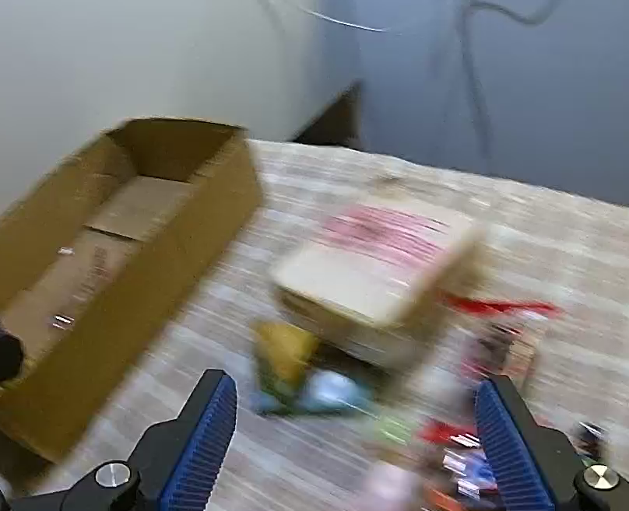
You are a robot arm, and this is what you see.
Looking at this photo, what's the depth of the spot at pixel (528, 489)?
Maybe 7 centimeters.

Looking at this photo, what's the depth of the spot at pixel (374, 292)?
Maybe 23 centimeters.

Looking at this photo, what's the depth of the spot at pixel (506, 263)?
Maybe 27 centimeters.

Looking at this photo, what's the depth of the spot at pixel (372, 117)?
Maybe 85 centimeters.

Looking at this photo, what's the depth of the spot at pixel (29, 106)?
Maybe 36 centimeters.

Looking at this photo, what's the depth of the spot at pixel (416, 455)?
Maybe 20 centimeters.

